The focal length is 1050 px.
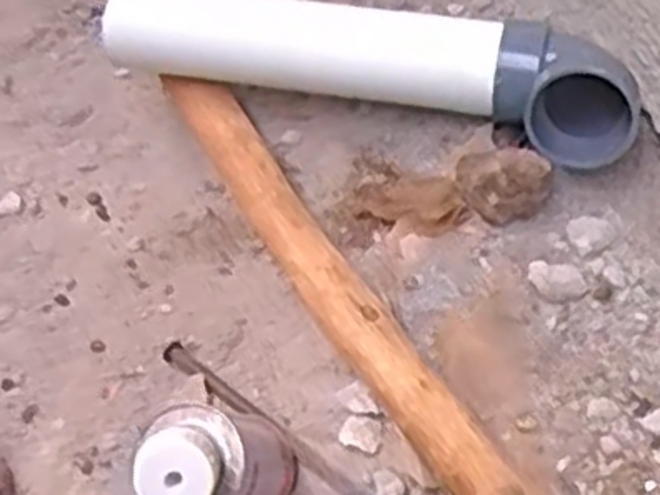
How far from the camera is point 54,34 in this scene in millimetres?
910

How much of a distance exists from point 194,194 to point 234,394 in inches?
6.49

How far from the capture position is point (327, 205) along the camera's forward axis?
726 mm

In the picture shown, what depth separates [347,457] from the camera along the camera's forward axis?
620mm

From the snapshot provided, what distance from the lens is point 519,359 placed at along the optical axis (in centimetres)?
62.7

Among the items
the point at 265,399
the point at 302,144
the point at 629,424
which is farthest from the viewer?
the point at 302,144

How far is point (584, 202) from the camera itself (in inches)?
26.38

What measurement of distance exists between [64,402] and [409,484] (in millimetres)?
249

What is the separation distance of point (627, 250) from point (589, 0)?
0.170m

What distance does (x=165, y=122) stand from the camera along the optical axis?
810 millimetres

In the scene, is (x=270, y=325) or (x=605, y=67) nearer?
(x=605, y=67)

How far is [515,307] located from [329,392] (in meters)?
0.127

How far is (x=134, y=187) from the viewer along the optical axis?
31.19 inches

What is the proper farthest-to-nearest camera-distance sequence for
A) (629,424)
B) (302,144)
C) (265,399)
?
1. (302,144)
2. (265,399)
3. (629,424)

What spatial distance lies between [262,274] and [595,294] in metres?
0.225

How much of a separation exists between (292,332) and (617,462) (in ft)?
0.725

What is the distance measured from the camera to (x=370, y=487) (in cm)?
60.6

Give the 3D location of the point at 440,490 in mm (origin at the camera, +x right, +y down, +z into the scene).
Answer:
(63, 139, 594)

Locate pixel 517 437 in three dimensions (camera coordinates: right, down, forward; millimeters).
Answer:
(108, 110, 600)

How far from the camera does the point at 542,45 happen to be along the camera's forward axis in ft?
2.161

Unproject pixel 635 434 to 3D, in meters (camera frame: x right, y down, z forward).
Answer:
(0.175, 0.106, 0.589)

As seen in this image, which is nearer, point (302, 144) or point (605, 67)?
point (605, 67)

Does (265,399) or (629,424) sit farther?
(265,399)
